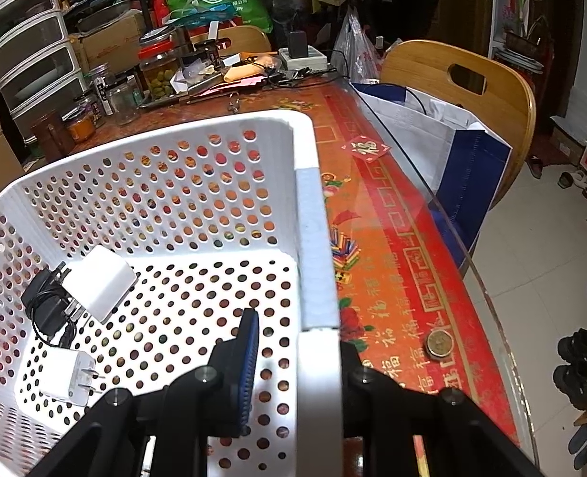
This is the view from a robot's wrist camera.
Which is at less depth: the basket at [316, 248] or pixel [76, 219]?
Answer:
That would be the basket at [316, 248].
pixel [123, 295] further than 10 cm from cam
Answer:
yes
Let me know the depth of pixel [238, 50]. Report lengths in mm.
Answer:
Depth: 892 mm.
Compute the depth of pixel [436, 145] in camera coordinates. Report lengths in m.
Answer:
0.442 m or so.
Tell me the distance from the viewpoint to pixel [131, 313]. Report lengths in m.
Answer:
The depth is 0.212 m.
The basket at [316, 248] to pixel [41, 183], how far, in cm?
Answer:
Roughly 26.4 cm in a straight line.
